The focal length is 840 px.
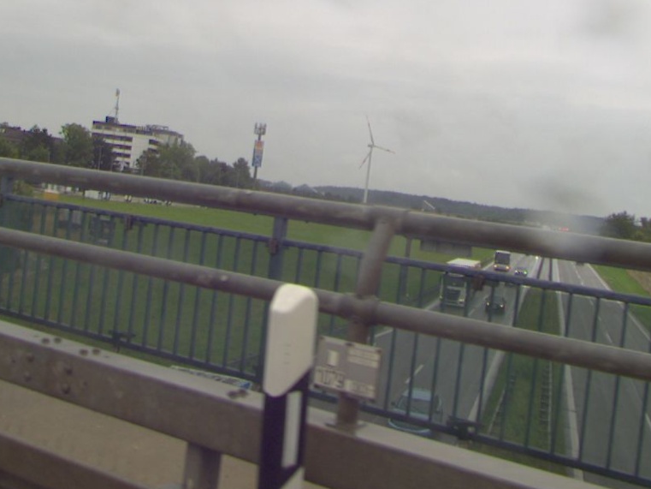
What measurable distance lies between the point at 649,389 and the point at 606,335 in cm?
31

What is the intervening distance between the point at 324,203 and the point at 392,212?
0.21m

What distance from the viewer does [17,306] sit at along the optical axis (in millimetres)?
6239

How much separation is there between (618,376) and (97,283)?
3.42m

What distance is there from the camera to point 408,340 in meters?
4.87

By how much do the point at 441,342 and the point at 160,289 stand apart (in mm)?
1962

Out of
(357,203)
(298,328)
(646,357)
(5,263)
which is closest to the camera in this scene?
(357,203)

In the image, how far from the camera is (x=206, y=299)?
215 inches

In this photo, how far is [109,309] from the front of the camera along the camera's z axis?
584cm

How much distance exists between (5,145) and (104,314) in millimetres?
63837

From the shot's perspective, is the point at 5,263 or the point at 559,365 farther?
the point at 5,263

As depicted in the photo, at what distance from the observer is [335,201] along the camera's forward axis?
247 centimetres

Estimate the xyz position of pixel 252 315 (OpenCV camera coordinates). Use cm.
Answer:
(-46, 42, 529)

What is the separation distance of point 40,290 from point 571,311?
148 inches

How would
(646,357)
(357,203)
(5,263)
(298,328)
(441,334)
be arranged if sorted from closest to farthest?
(357,203) → (646,357) → (441,334) → (298,328) → (5,263)

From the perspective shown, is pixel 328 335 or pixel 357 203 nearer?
pixel 357 203

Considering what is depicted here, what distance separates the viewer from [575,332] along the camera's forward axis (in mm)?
4501

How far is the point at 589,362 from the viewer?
445 cm

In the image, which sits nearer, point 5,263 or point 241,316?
point 241,316

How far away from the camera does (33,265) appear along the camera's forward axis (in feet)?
20.1

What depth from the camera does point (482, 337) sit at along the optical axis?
469 centimetres

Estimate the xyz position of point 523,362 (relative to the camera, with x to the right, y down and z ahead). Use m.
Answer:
(1.03, 0.59, 4.61)

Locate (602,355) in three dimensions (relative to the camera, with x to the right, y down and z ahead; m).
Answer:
(1.38, 0.53, 4.41)
